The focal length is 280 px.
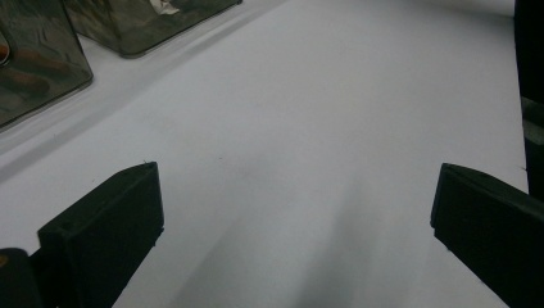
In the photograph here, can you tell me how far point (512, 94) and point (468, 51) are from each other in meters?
0.07

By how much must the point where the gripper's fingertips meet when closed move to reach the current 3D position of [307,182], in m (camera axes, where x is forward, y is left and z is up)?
(0.039, -0.010, -0.008)

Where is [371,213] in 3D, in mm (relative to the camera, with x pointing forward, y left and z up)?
(146, -52, -31)

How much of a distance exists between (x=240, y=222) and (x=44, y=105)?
0.14 meters

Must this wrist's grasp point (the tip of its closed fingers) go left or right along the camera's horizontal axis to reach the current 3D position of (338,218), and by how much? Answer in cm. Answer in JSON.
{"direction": "right", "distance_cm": 2.4}

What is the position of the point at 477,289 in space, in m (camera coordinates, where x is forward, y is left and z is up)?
(0.127, -0.095, -0.062)

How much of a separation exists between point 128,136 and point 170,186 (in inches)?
1.70

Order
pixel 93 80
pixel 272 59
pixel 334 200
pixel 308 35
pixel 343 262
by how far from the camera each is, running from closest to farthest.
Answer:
pixel 343 262 → pixel 334 200 → pixel 93 80 → pixel 272 59 → pixel 308 35

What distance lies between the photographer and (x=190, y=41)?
0.23 metres

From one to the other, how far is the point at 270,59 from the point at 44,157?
0.530 feet

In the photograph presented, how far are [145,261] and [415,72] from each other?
246mm

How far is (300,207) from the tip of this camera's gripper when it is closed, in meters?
0.04

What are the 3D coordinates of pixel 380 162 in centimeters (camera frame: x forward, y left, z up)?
(16.9, -6.6, -0.5)

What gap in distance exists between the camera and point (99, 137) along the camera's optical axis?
0.15 meters

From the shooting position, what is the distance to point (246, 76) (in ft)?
0.68

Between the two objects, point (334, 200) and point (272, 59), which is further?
point (272, 59)

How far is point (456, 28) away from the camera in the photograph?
0.31 m

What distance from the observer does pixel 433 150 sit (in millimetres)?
182

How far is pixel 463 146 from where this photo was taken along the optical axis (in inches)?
7.39

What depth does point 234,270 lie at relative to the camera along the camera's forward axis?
0.12m

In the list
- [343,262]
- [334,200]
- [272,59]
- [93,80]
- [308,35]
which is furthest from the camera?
[308,35]

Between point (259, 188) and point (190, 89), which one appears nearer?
point (259, 188)

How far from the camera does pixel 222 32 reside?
0.24m

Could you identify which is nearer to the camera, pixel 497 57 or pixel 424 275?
pixel 424 275

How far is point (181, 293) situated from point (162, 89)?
0.425ft

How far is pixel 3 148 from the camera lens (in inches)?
5.59

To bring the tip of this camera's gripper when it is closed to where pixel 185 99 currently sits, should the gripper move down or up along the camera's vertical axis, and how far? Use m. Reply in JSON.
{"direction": "up", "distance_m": 0.043}
